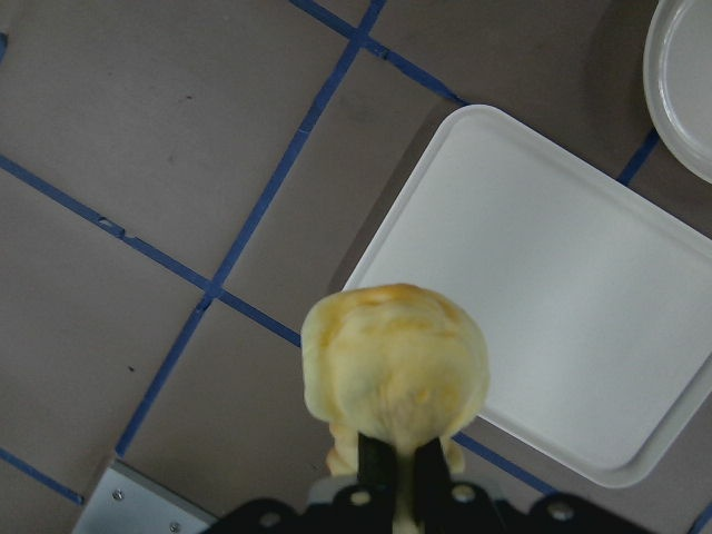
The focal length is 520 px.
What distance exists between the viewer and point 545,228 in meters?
0.416

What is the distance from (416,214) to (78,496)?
1.327 feet

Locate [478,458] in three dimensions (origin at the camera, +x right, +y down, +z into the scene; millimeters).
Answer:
(106, 169, 455)

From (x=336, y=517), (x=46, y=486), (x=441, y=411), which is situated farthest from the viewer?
(x=46, y=486)

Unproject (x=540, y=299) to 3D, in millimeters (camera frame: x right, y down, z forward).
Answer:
(150, 27, 426)

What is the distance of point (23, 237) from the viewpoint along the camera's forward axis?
0.441 metres

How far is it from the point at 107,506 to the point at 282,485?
0.526 feet

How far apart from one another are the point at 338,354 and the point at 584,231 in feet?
1.056

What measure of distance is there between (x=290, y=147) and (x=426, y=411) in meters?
0.313

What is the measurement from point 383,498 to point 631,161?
0.384 m

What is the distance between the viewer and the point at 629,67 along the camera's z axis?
1.295ft

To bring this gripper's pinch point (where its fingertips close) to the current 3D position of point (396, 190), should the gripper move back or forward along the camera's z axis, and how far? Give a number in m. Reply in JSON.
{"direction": "forward", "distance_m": 0.259}

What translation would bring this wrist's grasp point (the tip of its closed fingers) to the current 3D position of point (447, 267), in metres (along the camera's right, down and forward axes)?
(0.062, -0.057, 0.266)

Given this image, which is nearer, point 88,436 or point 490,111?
point 490,111

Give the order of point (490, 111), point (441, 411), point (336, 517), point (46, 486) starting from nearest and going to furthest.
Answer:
point (336, 517), point (441, 411), point (490, 111), point (46, 486)

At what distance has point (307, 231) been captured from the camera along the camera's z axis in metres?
0.429

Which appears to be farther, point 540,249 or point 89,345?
point 89,345

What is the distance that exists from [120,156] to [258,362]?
0.207m

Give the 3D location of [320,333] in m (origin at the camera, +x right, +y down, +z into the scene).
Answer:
(-0.012, 0.021, 0.168)

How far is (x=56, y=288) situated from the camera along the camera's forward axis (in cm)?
44.7

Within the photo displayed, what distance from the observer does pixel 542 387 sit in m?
0.439

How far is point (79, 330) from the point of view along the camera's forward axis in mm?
453

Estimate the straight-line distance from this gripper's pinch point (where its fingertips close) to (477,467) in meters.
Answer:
0.333

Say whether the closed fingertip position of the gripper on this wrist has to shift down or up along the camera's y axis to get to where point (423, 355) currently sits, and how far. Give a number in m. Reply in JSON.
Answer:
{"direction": "up", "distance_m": 0.032}

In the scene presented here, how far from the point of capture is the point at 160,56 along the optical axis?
0.411 m

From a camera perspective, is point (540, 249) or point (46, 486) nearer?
point (540, 249)

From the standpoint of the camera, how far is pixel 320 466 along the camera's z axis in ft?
1.521
